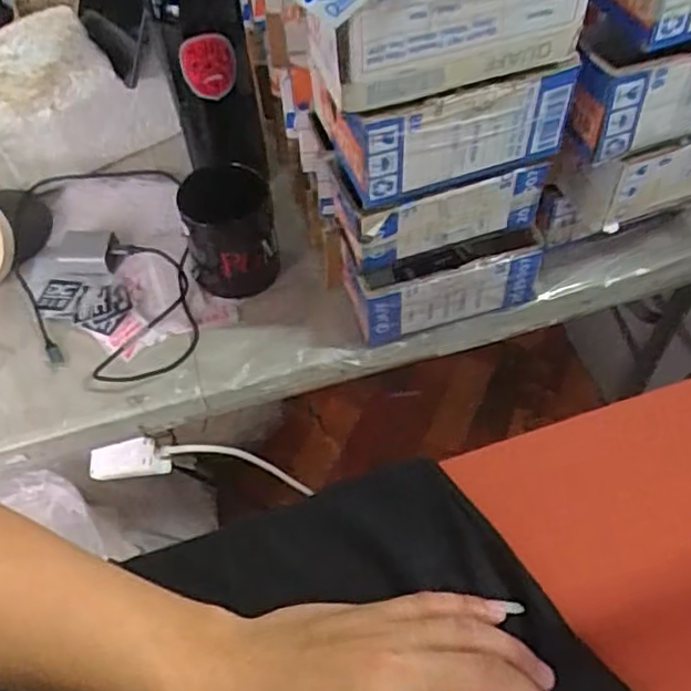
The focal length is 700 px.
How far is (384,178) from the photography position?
1.528 feet

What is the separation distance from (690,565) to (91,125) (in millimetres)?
695

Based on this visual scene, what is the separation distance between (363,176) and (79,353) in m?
0.336

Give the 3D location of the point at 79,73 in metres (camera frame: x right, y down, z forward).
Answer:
(-0.269, -0.275, 0.704)

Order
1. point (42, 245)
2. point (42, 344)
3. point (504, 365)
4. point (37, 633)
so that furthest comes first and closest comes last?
point (504, 365) → point (42, 245) → point (42, 344) → point (37, 633)

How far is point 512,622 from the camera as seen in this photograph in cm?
34.8

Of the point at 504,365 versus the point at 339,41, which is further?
the point at 504,365

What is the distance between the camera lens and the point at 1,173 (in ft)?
2.581

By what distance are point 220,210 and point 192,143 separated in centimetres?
16.9

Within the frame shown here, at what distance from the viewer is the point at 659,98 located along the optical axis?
467mm

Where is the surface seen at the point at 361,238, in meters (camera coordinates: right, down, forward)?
(0.012, -0.079, 0.512)

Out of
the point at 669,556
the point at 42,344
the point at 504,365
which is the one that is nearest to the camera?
the point at 669,556

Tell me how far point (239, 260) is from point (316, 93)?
17.1 centimetres

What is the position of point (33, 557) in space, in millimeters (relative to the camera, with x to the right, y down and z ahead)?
(-137, 94, 307)

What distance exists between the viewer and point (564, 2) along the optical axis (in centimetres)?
39.4

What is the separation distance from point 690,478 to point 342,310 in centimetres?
33.2

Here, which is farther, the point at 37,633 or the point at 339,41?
the point at 339,41

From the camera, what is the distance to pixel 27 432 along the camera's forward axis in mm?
596

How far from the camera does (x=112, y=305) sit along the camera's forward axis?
667 mm

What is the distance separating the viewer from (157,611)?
315 millimetres

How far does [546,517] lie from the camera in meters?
0.375

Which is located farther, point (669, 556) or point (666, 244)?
point (666, 244)

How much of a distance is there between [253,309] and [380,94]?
29.0 centimetres
